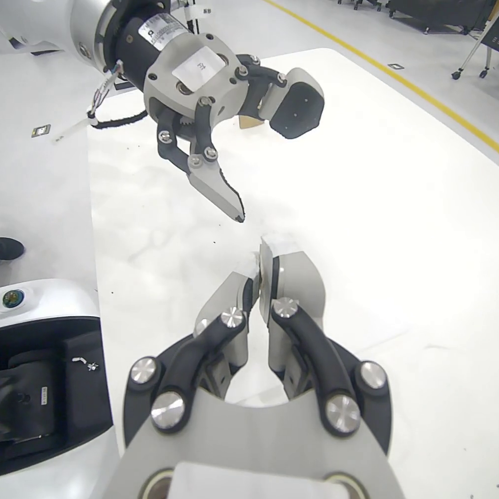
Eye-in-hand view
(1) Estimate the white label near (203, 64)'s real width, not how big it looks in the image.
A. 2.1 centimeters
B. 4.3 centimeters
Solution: A
